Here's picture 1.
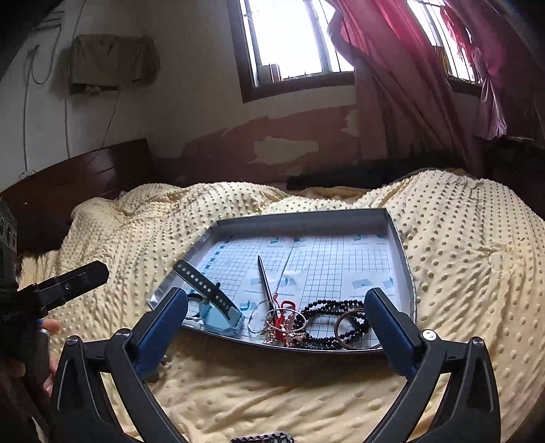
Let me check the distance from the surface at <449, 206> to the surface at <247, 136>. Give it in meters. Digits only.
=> 1.112
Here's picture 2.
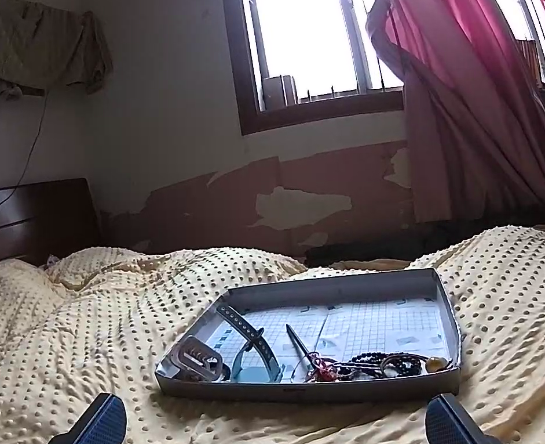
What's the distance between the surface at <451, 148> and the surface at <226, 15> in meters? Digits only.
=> 1.082
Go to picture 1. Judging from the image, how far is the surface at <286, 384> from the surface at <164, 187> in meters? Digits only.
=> 0.935
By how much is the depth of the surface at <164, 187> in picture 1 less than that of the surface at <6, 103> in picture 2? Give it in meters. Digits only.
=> 0.364
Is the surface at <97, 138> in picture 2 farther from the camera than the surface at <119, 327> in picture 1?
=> yes
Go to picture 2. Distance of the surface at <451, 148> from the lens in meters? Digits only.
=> 1.129
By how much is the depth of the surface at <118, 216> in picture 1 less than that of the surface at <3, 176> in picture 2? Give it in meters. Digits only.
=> 0.515
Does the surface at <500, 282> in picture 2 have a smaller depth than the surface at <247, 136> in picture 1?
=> yes
